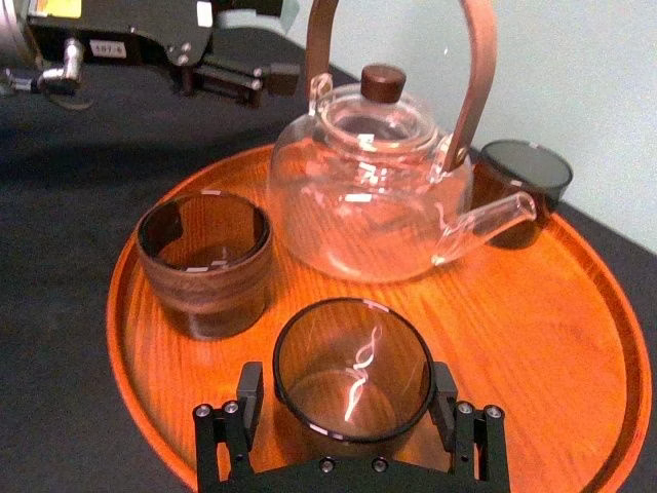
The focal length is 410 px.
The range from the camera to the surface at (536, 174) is 11.5 in.
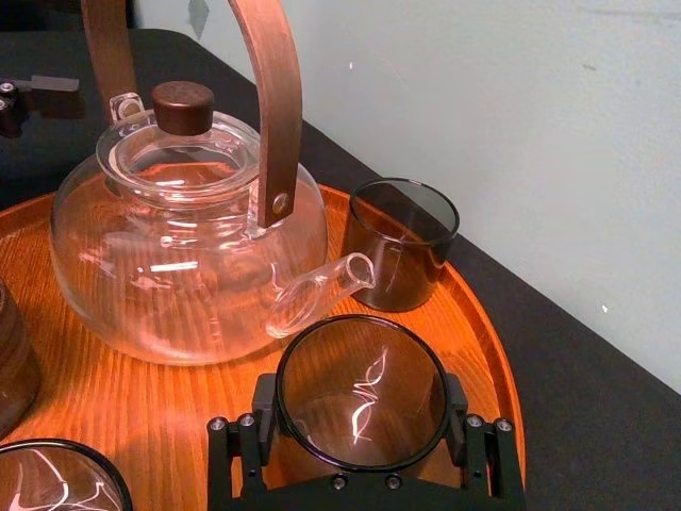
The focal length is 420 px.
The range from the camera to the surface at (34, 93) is 7.5 in.
